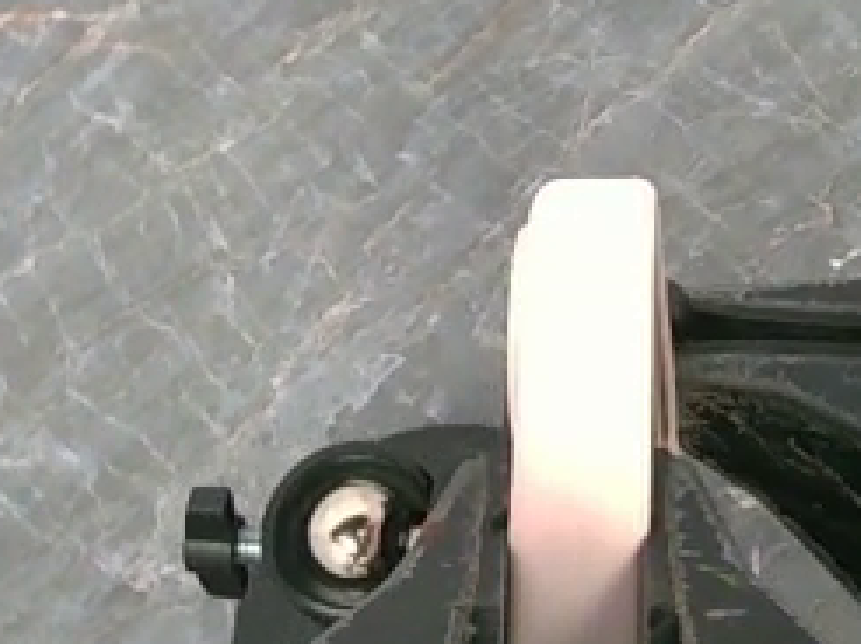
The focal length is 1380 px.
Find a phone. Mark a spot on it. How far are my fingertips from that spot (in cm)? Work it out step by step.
Where the fingertips would meet: pixel (582, 494), depth ≈ 14.9 cm
Phone: pixel (589, 351), depth ≈ 12.1 cm
Ahead = object depth − fingertip depth = 12.1 − 14.9 = -2.8 cm
Right of the fingertips ≈ 0.1 cm
Down from the fingertips ≈ -1.6 cm
Straight-line distance = √(ahead² + right² + down²) = √((-2.8)² + 0.1² + (-1.6)²) = 3.2 cm
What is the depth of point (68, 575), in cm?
38.0
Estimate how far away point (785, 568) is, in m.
0.36
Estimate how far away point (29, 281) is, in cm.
40.8
